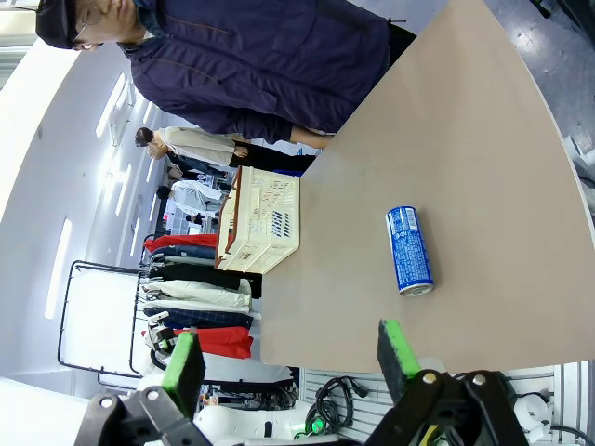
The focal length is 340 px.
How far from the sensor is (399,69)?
61.4cm

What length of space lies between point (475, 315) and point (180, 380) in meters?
0.394

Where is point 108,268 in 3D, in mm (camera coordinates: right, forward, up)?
(-1740, 2755, -347)

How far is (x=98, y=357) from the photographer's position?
2361mm

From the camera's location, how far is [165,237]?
2336mm

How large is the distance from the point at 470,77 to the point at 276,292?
936 mm

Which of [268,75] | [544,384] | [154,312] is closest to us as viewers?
[544,384]

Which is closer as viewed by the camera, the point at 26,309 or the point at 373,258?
the point at 373,258

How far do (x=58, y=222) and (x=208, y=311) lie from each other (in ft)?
7.334

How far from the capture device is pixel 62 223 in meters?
3.100

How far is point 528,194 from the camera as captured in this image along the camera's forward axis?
1.076 ft

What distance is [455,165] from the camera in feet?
1.494

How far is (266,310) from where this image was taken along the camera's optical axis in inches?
49.49

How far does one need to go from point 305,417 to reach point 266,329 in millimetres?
362

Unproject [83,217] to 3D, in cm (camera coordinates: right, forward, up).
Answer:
(-273.9, 370.4, 17.5)

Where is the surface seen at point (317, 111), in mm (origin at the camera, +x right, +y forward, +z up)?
(55, 838, 312)

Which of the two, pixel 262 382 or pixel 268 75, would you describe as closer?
pixel 268 75

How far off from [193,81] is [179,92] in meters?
0.060

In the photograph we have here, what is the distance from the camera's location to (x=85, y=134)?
3443 mm

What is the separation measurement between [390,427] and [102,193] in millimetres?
5207

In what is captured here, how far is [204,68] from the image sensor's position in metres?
0.713

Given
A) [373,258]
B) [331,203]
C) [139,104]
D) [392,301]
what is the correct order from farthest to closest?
[139,104]
[331,203]
[373,258]
[392,301]

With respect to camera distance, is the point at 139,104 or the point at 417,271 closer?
the point at 417,271
